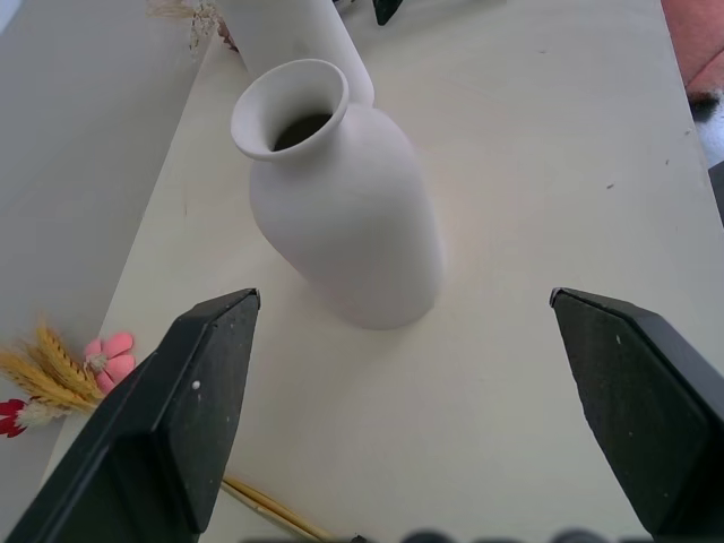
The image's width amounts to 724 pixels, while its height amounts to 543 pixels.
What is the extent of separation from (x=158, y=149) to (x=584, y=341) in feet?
1.420

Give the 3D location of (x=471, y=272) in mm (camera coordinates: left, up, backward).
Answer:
(-65, 1, -266)

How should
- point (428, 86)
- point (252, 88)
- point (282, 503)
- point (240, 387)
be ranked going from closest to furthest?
1. point (240, 387)
2. point (252, 88)
3. point (282, 503)
4. point (428, 86)

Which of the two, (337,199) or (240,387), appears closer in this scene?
(240,387)

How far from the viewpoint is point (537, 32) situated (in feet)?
1.092

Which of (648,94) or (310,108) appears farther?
(648,94)

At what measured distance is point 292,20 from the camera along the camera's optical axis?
265 mm

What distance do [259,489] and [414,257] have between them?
15.8 centimetres

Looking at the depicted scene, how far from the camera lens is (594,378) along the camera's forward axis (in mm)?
86

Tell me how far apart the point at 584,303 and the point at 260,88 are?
5.58 inches

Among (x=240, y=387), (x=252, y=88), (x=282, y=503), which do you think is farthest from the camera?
(x=282, y=503)

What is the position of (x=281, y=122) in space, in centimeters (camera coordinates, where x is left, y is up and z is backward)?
(3.3, 6.2, -18.2)

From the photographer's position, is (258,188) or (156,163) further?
(156,163)

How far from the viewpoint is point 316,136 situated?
0.516 ft

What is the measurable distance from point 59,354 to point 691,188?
0.396 metres

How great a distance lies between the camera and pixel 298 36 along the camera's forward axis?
0.894 ft

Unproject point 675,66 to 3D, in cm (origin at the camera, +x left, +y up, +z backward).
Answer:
(-19.8, 13.1, -27.8)

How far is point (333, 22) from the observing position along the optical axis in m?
0.289

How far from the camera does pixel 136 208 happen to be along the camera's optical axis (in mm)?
398

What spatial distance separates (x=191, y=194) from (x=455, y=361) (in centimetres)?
26.5

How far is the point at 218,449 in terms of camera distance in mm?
76

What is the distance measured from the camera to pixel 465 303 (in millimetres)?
260

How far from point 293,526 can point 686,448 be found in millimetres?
221
